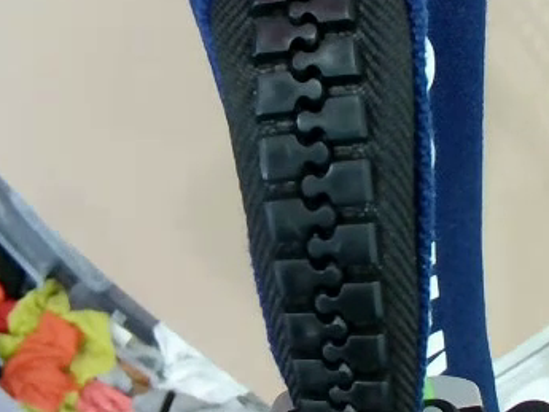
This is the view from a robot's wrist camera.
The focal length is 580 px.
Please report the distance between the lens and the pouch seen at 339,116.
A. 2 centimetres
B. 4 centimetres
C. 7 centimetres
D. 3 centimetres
C
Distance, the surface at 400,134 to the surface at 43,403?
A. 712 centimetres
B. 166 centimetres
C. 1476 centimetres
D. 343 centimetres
B
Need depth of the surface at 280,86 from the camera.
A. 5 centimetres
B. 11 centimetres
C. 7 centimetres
C
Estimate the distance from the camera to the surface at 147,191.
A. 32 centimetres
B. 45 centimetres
B
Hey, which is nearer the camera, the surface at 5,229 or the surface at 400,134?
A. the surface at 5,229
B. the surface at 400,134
B
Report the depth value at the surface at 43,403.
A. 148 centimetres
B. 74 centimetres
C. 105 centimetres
A
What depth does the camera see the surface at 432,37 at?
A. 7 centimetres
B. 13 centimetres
B
